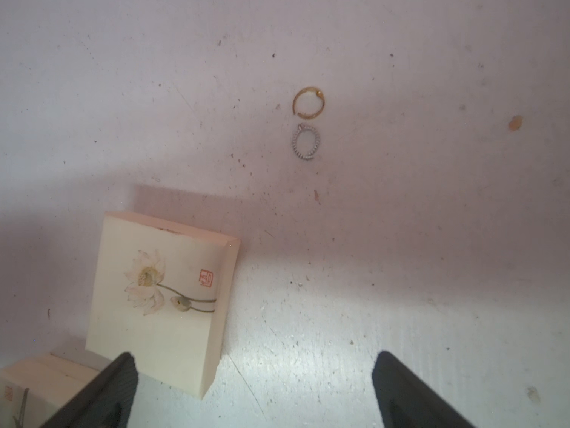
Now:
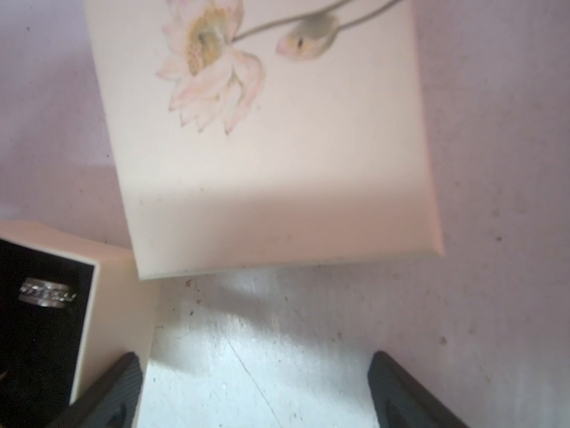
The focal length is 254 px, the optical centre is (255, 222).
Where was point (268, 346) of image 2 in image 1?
[254, 353]
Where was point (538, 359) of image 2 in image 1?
[397, 348]
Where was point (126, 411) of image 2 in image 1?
on the gripper
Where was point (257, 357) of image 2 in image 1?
[246, 362]
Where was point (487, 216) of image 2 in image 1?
[368, 272]
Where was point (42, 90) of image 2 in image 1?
[101, 181]
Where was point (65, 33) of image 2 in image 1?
[123, 148]
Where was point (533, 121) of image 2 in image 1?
[383, 226]
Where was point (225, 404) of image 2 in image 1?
[224, 399]
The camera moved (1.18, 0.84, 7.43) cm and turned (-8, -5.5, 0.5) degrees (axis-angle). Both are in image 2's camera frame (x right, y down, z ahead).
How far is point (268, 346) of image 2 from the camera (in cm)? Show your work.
Match in image 1: (254, 353)
Lens distortion: small, but non-square pixels can throw off triangulation
Estimated depth ≈ 11.6 cm
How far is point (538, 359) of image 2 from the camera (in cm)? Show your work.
Match in image 1: (397, 348)
Lens distortion: small, but non-square pixels can throw off triangulation
Estimated depth ≈ 8.3 cm
